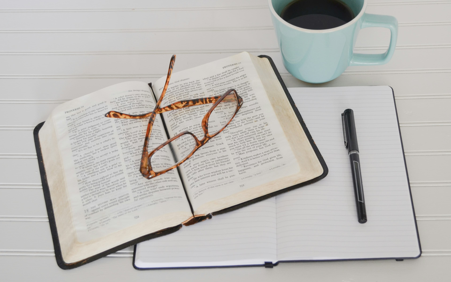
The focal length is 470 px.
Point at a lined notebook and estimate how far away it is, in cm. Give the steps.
Position in the image: (314, 203)
Endpoints: (135, 266), (402, 149)
Size in pixels = √((402 - 135)² + (266 - 149)²) = 292 px
True size ≈ 29.8 cm
Depth = focal length · true size / size in pixels = 470 · 29.8 / 292 = 48.0 cm
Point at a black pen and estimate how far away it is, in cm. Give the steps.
Position in the image: (354, 161)
Endpoints: (346, 108), (363, 222)
Size in pixels = √((363 - 346)² + (222 - 108)²) = 115 px
True size ≈ 12.3 cm
Depth = focal length · true size / size in pixels = 470 · 12.3 / 115 = 50.3 cm
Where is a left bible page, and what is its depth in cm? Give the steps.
Position in the image: (111, 165)
Endpoints: (82, 96), (139, 236)
Size in pixels = √((139 - 82)² + (236 - 96)²) = 151 px
True size ≈ 15.6 cm
Depth = focal length · true size / size in pixels = 470 · 15.6 / 151 = 48.6 cm
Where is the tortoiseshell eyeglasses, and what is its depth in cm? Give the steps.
Position in the image: (183, 137)
Endpoints: (141, 156), (237, 94)
Size in pixels = √((237 - 141)² + (156 - 94)²) = 114 px
True size ≈ 12.4 cm
Depth = focal length · true size / size in pixels = 470 · 12.4 / 114 = 51.1 cm
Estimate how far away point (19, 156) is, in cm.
55.1
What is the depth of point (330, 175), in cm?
50.0
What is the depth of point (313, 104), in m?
0.546
